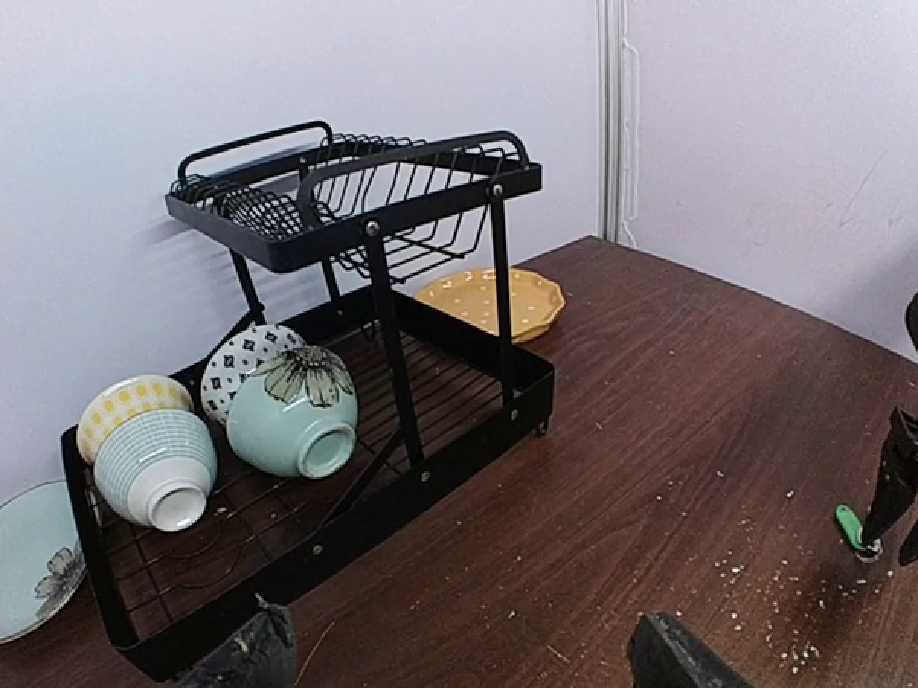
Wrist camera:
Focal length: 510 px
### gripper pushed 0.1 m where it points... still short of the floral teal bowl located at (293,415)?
Yes

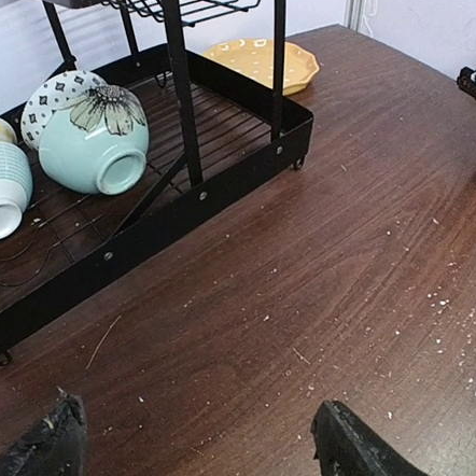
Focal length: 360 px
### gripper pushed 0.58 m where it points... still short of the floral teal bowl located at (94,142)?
No

